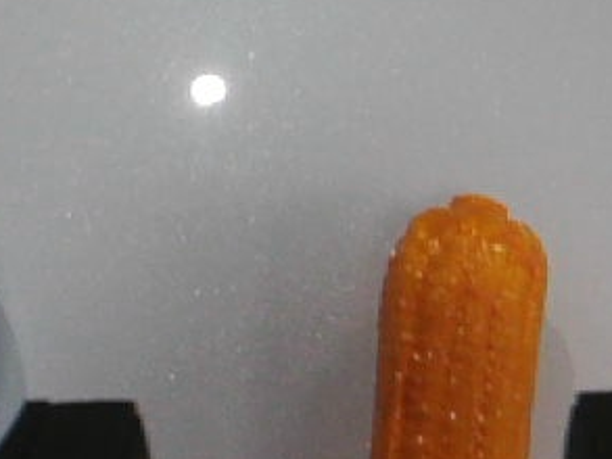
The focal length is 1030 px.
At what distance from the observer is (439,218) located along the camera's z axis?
284 millimetres

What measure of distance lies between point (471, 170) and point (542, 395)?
7.5cm

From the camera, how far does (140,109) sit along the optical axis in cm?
34.7

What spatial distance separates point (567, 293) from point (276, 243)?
91 mm

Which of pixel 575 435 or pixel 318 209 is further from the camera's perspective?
pixel 318 209

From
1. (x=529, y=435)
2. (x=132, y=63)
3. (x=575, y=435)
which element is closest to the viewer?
(x=575, y=435)

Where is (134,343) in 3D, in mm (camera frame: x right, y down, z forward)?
(-52, 35, 319)

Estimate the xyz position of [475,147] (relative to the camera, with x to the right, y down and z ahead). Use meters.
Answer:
(0.055, -0.027, 0.332)

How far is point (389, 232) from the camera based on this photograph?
0.325 metres

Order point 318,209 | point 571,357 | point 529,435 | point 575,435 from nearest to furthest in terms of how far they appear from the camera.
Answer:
point 575,435 < point 529,435 < point 571,357 < point 318,209

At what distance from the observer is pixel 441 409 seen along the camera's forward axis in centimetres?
26.3

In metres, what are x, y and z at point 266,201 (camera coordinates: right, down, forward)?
(-0.013, -0.009, 0.332)

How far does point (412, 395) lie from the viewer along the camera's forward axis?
0.870 feet

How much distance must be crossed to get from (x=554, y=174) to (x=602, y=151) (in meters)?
0.018

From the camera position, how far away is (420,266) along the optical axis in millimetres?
278

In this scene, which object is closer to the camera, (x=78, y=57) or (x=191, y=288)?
(x=191, y=288)

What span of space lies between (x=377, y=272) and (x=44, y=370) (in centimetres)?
10.6

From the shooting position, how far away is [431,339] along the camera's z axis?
26.9 cm

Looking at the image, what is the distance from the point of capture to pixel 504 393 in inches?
10.45

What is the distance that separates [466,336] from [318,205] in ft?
0.267

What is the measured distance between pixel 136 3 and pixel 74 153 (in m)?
0.060

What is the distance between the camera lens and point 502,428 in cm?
26.3
